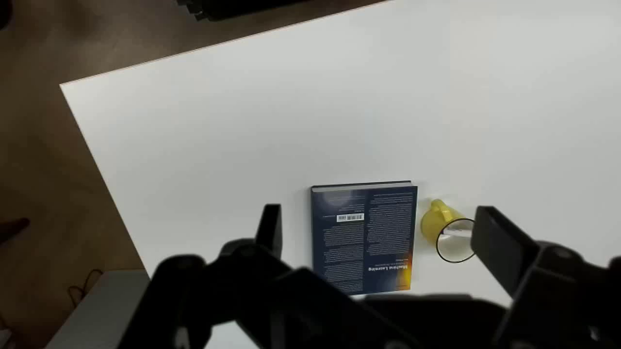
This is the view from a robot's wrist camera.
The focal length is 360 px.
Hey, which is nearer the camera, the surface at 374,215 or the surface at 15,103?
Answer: the surface at 374,215
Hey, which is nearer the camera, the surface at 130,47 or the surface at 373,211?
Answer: the surface at 373,211
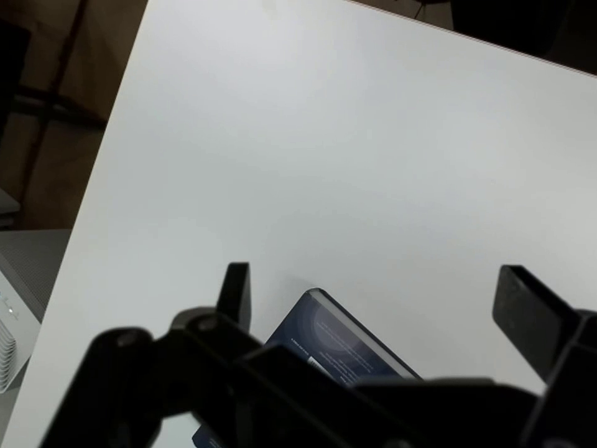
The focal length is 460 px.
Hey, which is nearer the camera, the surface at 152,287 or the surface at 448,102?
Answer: the surface at 448,102
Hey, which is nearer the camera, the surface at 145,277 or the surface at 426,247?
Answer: the surface at 426,247
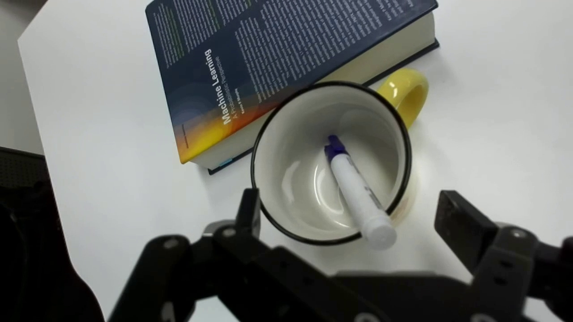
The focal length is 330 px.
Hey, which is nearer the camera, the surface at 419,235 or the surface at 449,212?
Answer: the surface at 449,212
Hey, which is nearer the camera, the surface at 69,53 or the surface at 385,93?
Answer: the surface at 385,93
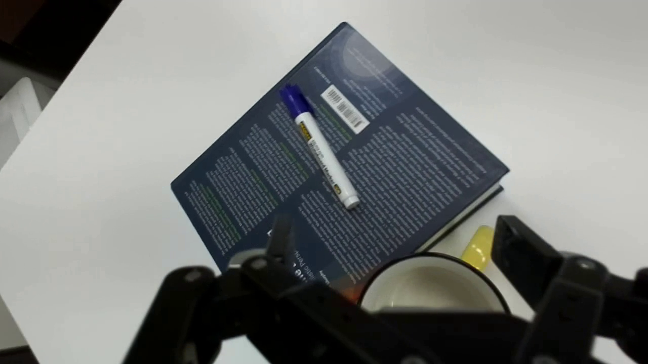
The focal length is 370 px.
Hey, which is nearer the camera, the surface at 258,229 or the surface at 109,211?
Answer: the surface at 258,229
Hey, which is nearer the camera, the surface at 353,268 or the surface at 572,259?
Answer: the surface at 572,259
